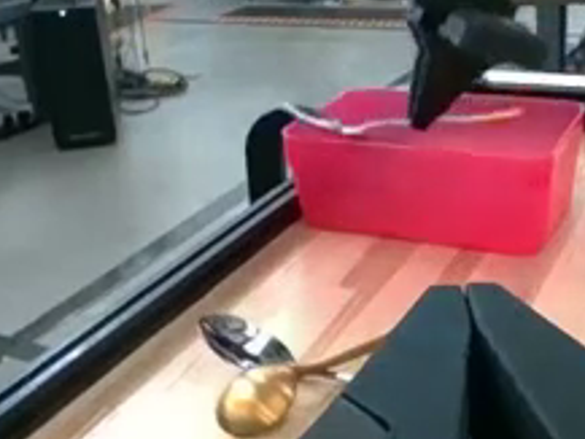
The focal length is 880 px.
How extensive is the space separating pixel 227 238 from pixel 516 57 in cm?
21.3

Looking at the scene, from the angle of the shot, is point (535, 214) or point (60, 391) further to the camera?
point (535, 214)

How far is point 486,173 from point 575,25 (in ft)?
6.881

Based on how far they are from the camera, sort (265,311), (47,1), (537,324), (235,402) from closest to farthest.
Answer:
(537,324), (235,402), (265,311), (47,1)

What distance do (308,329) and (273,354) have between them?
46 millimetres

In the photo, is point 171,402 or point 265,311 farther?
point 265,311

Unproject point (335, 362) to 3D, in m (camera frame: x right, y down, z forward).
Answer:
(0.023, 0.071, 0.444)

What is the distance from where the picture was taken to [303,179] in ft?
1.971

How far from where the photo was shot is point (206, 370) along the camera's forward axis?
1.498ft

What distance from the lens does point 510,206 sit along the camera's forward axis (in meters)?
0.551

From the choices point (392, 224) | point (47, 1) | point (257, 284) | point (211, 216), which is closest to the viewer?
point (257, 284)

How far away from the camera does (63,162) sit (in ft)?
11.694

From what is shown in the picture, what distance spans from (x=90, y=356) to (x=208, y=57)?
15.167 feet

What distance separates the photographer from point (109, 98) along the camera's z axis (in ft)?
12.239

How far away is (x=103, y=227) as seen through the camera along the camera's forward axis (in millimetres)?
2926

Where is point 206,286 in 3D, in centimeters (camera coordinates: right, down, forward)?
(-5.0, 4.0, 53.8)

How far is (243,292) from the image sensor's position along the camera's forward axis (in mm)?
532

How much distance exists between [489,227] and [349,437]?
510 millimetres

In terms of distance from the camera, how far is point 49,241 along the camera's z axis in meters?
2.853

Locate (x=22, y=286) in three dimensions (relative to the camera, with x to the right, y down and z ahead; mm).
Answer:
(-751, 187, 2578)

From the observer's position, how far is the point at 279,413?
1.343ft

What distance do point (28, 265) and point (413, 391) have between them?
9.049 feet

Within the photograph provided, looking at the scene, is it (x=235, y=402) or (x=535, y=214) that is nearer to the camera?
(x=235, y=402)
